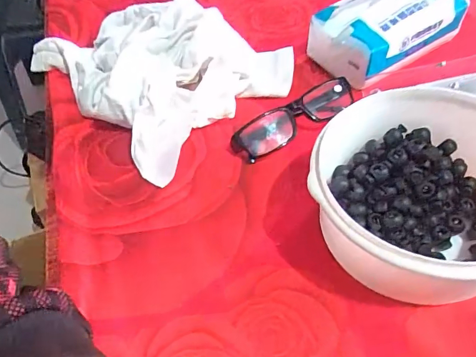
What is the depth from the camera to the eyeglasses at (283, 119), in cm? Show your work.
Edges: (233, 151), (351, 87)
True size parallel to the image plane: about 13.2 cm
Apparent size = sqrt((351 - 233)^2 + (151 - 87)^2) = 134 px
Focal length: about 410 px
Depth = focal length * true size / apparent size = 410 * 13.2 / 134 = 40.4 cm
